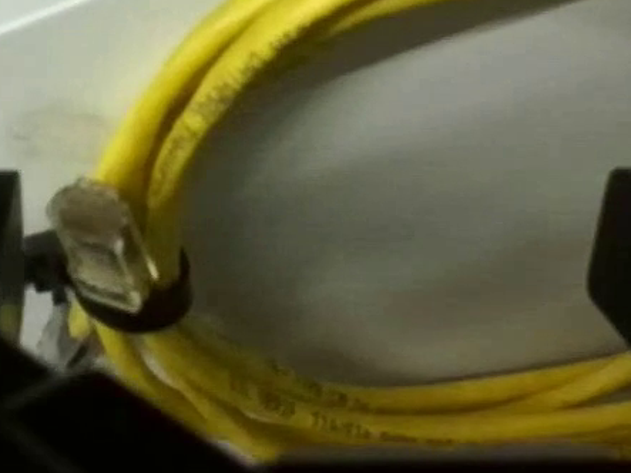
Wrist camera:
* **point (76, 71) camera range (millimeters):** 191
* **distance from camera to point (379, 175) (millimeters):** 229
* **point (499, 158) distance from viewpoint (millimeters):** 231
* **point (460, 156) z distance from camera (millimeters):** 229
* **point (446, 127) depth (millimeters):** 222
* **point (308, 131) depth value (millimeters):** 217
